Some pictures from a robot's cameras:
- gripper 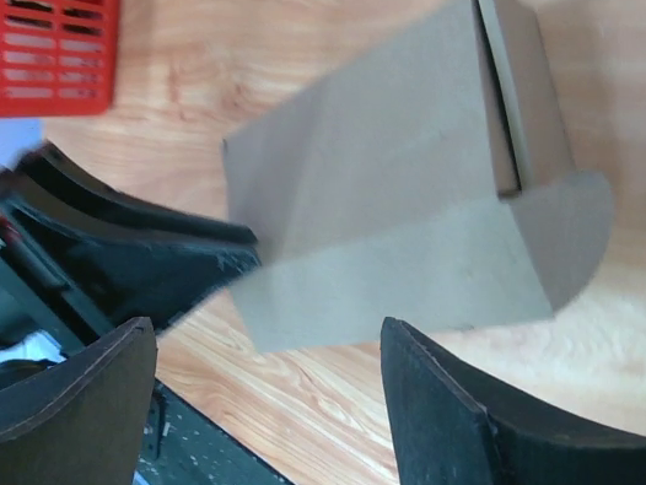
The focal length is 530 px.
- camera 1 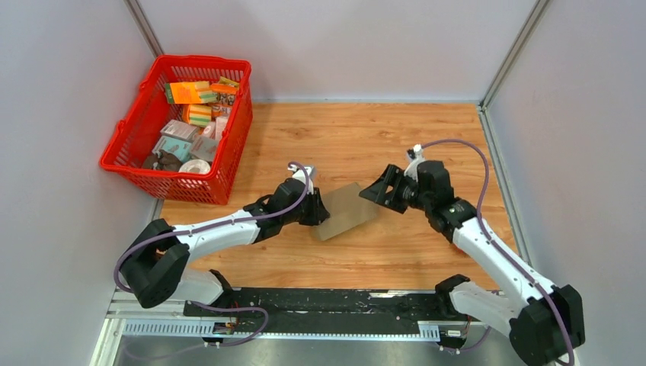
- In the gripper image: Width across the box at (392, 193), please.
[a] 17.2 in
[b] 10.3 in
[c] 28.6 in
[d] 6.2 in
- [d]
